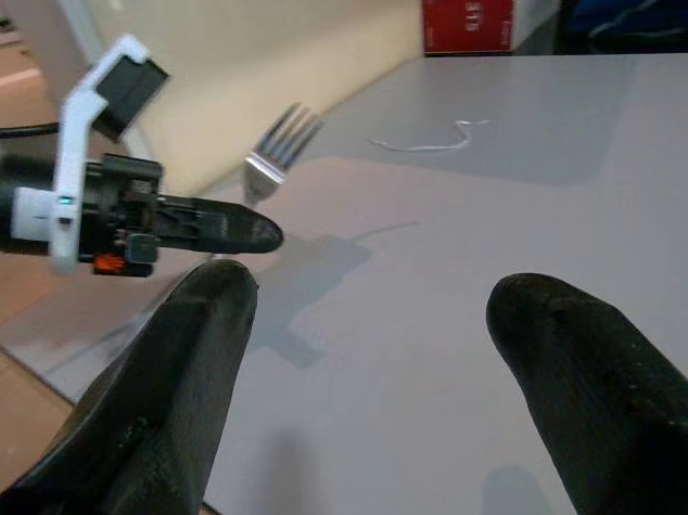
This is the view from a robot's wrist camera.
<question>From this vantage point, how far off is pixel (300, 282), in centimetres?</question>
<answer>Around 30cm.</answer>
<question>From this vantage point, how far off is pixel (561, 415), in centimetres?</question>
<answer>Around 8cm.</answer>
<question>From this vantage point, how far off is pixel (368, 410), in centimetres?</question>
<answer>Around 21cm.</answer>
